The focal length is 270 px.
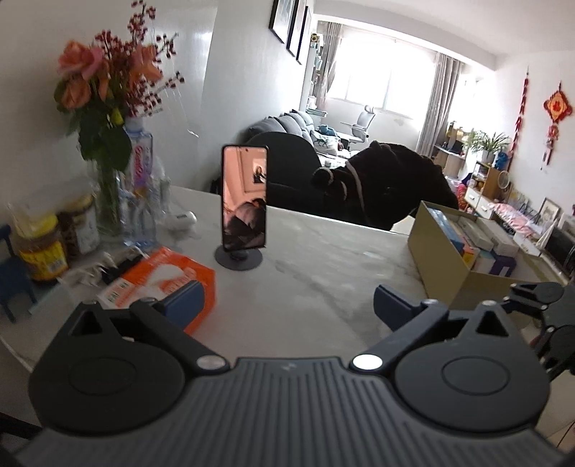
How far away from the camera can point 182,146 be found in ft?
2.55

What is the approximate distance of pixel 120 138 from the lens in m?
0.29

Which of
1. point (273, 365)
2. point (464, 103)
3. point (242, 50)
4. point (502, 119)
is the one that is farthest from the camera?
point (464, 103)

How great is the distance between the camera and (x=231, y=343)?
11.44 inches

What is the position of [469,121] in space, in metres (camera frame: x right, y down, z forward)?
(2.964, -1.686, 3.452)

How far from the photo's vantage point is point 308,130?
2917 mm

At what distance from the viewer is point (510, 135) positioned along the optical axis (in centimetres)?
241.9

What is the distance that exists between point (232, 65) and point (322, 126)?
2485 mm

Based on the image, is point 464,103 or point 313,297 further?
point 464,103

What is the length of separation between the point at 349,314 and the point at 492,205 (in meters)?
3.16

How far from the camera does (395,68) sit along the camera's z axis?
3811 millimetres

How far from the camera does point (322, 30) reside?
3668mm

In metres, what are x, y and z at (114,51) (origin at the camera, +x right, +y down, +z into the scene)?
(-0.216, -0.212, 0.226)

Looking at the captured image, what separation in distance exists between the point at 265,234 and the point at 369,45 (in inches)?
185.85

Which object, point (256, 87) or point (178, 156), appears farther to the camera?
point (256, 87)

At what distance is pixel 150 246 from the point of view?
418 mm

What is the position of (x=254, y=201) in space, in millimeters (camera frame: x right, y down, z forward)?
(-51, -31, 386)

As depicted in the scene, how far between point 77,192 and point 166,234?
19.0 cm

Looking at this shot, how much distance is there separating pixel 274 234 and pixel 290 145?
75.0 cm

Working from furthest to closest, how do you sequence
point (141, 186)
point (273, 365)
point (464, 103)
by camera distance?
point (464, 103), point (141, 186), point (273, 365)

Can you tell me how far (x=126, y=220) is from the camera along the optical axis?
357mm

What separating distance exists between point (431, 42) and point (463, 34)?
535 millimetres

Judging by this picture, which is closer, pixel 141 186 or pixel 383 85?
pixel 141 186
